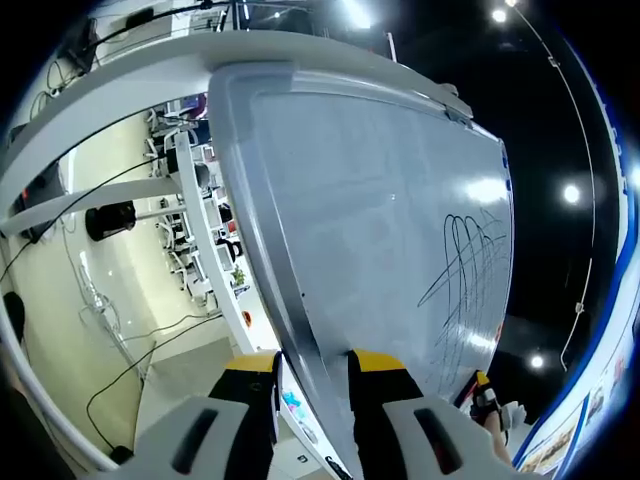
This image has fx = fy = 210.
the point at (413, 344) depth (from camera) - 13.9 cm
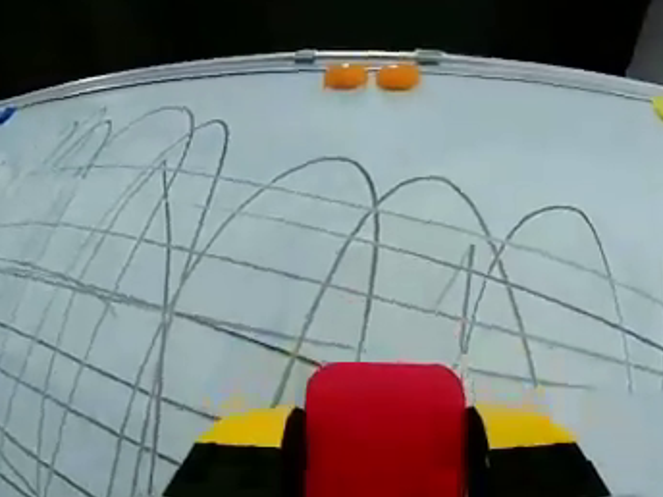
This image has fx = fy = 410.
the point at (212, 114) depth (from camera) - 26.4 cm
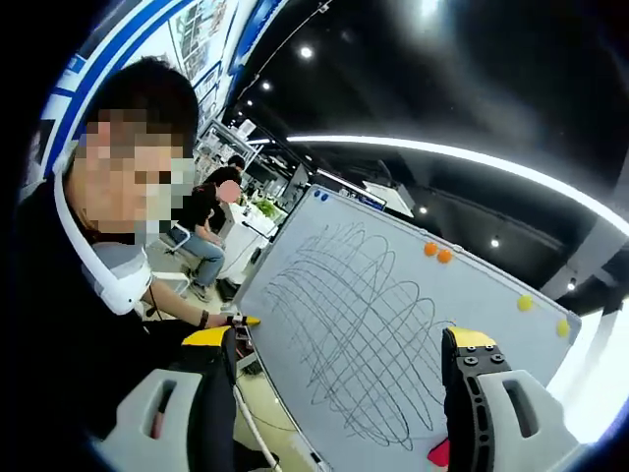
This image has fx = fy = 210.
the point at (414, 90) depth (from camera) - 166.6 cm
